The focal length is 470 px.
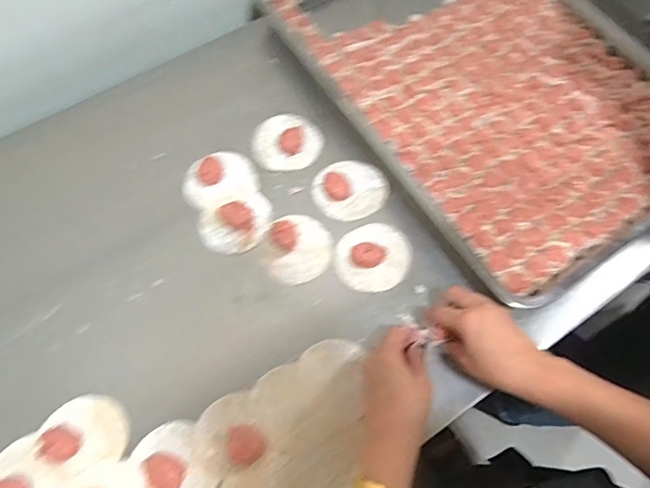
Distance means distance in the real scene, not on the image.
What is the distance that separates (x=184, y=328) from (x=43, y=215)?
22.1cm

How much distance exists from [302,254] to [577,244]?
319 millimetres

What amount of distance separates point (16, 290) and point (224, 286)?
0.240 meters

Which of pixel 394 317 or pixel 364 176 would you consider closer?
pixel 394 317

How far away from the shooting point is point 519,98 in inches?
23.98

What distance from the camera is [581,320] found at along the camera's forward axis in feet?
1.732

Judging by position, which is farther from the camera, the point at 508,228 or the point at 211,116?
the point at 211,116

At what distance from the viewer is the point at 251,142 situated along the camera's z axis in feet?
2.043

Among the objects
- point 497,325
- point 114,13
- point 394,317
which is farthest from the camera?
point 114,13

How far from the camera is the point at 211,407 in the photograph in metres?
0.493

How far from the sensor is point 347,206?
588 mm

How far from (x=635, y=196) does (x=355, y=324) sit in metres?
0.368

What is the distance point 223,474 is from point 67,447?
15.7 cm

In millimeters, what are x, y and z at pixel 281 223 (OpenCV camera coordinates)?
(-51, -25, 578)

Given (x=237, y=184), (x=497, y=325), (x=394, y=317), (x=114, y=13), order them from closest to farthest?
(x=497, y=325) → (x=394, y=317) → (x=237, y=184) → (x=114, y=13)

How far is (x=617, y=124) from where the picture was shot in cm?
58.4

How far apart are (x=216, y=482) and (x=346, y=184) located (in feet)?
1.178

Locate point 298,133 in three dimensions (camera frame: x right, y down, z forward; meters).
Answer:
(-0.034, -0.144, 0.626)

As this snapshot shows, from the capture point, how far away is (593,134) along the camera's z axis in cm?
58.0

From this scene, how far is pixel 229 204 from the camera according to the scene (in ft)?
1.926

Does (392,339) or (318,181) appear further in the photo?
(318,181)

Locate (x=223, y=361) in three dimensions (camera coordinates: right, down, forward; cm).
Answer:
(-11.1, 13.1, 53.1)

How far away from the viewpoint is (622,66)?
619 millimetres
